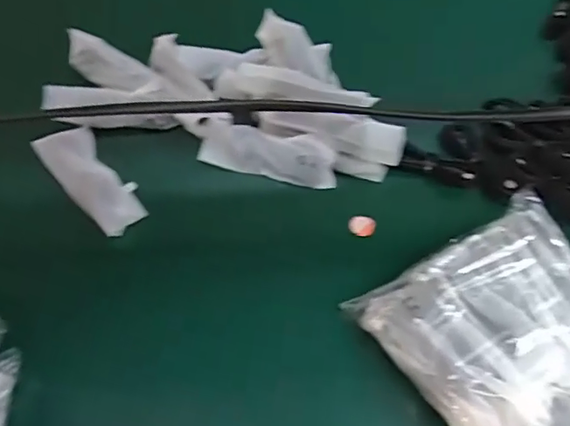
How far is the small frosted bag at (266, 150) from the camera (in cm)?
61.8
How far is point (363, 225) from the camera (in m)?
0.594
